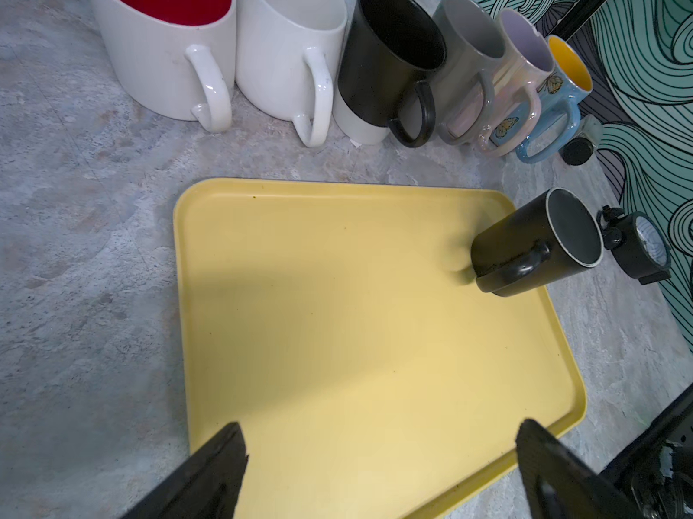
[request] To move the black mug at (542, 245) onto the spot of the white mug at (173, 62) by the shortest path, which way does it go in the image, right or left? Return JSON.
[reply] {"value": "left"}
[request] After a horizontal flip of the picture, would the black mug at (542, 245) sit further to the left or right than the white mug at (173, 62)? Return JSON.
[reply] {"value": "left"}
